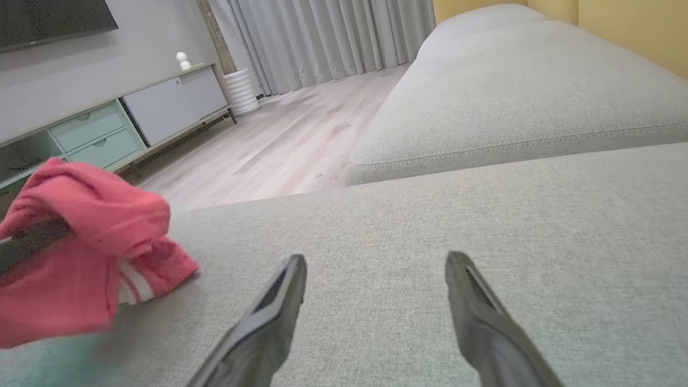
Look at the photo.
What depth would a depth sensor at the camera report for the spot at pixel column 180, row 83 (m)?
2.59 m.

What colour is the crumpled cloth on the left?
Pinkish red, with some white

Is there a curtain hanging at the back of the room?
Yes, a curtain hangs at the back of the room.

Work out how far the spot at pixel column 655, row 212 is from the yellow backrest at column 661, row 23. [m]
0.67 m.

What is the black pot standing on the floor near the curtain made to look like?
The pot is white, with a ridged look.

